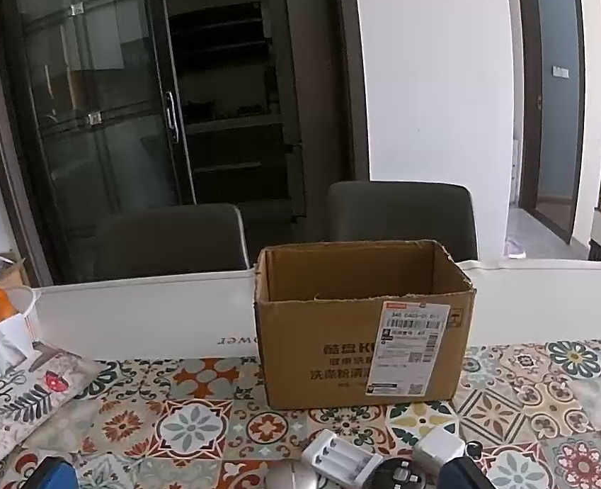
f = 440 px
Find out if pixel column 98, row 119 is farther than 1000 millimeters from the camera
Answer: Yes.
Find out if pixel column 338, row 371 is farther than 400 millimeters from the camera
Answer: Yes.
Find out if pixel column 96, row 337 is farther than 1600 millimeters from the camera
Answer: No.
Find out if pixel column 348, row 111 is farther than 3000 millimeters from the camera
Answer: No.
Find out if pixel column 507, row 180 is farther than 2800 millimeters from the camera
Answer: No.
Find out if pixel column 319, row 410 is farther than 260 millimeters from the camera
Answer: Yes.
